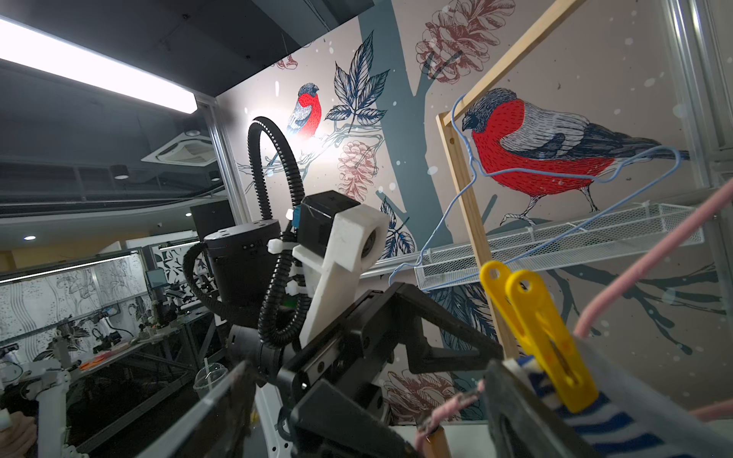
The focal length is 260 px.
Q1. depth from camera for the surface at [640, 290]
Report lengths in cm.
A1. 51.5 cm

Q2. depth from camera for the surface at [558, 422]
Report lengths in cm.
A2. 6.6 cm

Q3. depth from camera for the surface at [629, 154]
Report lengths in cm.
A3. 49.5 cm

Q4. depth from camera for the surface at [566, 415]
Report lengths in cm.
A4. 9.1 cm

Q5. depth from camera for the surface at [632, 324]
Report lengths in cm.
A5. 52.4 cm

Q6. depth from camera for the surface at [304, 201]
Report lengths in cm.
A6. 15.7 cm

